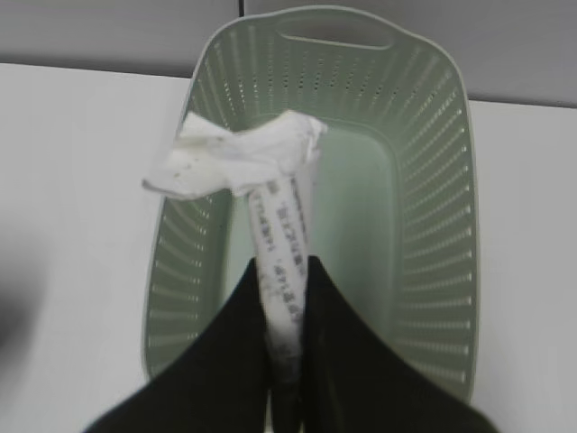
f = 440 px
### Measure the spot at pixel (534, 316) to the spot at pixel (156, 95), straight line.
A) 16.3 in
B) 11.3 in
B) 11.3 in

### Please compute the straight-line distance between the spot at pixel (59, 198) and the spot at pixel (535, 61).
A) 12.5 in
B) 8.4 in
A) 12.5 in

### How far is the spot at pixel (84, 301) from the spot at pixel (266, 73)?
A) 1.9 in
B) 3.6 in
C) 6.8 in
C) 6.8 in

### What distance separates the spot at pixel (534, 316) from the camera?
A) 10.9 in
B) 18.4 in
A) 10.9 in

### Find the depth of the spot at pixel (84, 301).
A) 19.2 in
B) 10.4 in
B) 10.4 in

### I want to know how far the spot at pixel (266, 73) is from the camera.
A) 4.9 in
B) 2.3 in
C) 10.5 in
C) 10.5 in

### is the camera less than 20 in away from the spot at pixel (535, 61)
A) No
B) Yes
B) Yes

### camera to the spot at pixel (59, 198) distance pls
A) 20.7 in
B) 6.0 in
C) 11.1 in
C) 11.1 in

